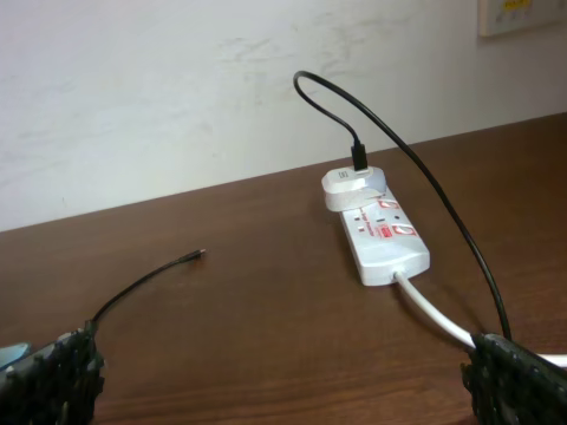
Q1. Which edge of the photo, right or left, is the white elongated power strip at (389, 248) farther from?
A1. left

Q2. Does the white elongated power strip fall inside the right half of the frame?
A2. yes

